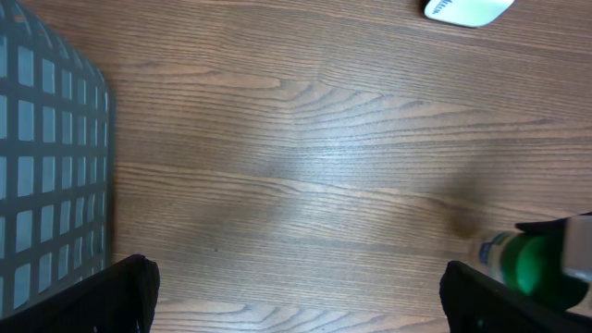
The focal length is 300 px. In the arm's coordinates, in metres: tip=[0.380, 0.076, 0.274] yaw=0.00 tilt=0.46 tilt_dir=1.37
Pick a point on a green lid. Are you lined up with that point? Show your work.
Green lid: at (535, 277)
Where the gripper would land: (274, 194)
Gap right in the picture ≈ 0.230 m
Gap up in the picture ≈ -0.064 m
Picture right, in the arm's axes = (cos(yaw), sin(yaw)) = (cos(0.00), sin(0.00)) = (1.000, 0.000)
Picture up, in the arm's axes = (-sin(yaw), cos(yaw)) = (0.000, 1.000)
Move = gap right × picture right + gap up × picture up = 0.230 × (1.000, 0.000) + (-0.064) × (0.000, 1.000) = (0.230, -0.064) m
New position = tip + move = (0.380, 0.076) + (0.230, -0.064) = (0.610, 0.012) m
Distance to move = √(0.230² + (-0.064)²) = 0.239 m
Lined up (within 0.02 m)? 0.239 ≥ 0.02, so no
